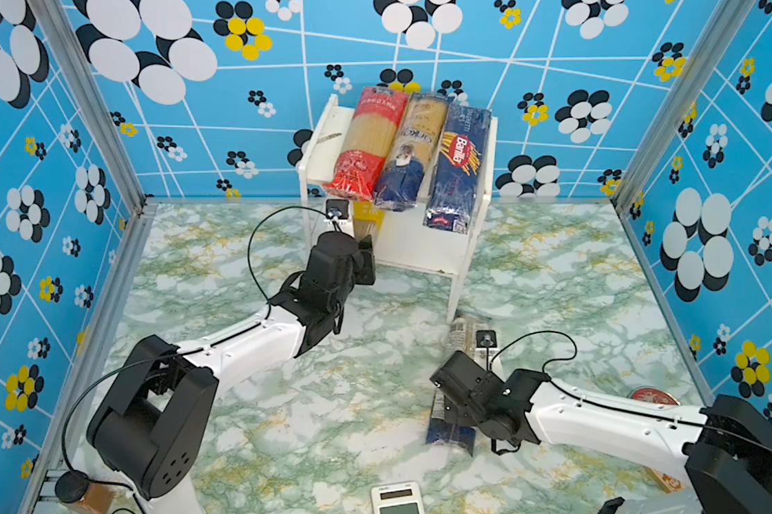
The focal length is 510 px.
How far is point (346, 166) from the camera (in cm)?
74.8
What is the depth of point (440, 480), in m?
0.827
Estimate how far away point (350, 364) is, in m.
0.958
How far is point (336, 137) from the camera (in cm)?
86.3
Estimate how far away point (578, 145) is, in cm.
113.4
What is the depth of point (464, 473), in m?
0.836
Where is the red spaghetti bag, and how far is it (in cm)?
(357, 170), 74.3 cm
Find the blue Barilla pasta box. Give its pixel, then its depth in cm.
(454, 190), 71.9 cm
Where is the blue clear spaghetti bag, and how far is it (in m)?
(403, 181), 0.736 m
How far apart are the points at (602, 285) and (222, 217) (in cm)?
85.8
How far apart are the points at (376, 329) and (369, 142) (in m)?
0.391
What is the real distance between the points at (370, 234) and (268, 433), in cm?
38.9
